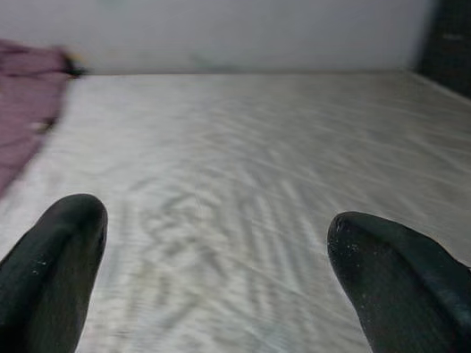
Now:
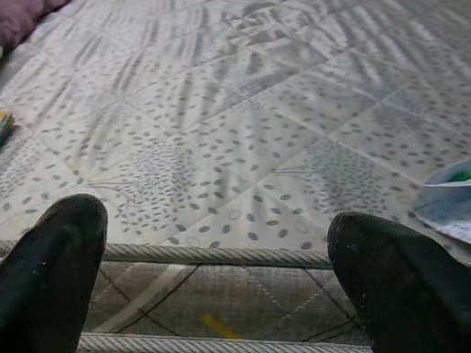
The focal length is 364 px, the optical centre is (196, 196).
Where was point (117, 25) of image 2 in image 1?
hidden
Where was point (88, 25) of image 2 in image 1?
[14, 234]
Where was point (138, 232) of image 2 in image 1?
out of view
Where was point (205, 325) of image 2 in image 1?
out of view
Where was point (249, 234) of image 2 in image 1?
out of view
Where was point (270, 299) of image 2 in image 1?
out of view
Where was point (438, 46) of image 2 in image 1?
[320, 255]
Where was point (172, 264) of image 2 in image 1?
out of view
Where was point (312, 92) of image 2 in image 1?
[206, 334]
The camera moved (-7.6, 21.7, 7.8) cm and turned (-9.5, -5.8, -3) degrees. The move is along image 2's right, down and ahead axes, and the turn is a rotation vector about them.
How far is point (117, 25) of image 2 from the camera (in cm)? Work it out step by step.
In image 1: hidden, so can't triangulate
Depth by eye ≈ 57.4 cm
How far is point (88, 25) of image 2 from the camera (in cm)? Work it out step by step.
In image 1: (14, 234)
Lens distortion: small
Without the rotation = (14, 234) rotated by (9.5, 5.8, 3) degrees = (58, 165)
Shift in y = 165 − 25 = 140 px
Pixels from centre = 165 − 196 = -31 px
Depth = (focal length × move down − pixels from centre × move ahead) / shift = (364 × 21.7 − (-31) × 7.8) / 140 = (7898.8 − (-241.8)) / 140 = 8140.6 / 140 = 58.1 cm
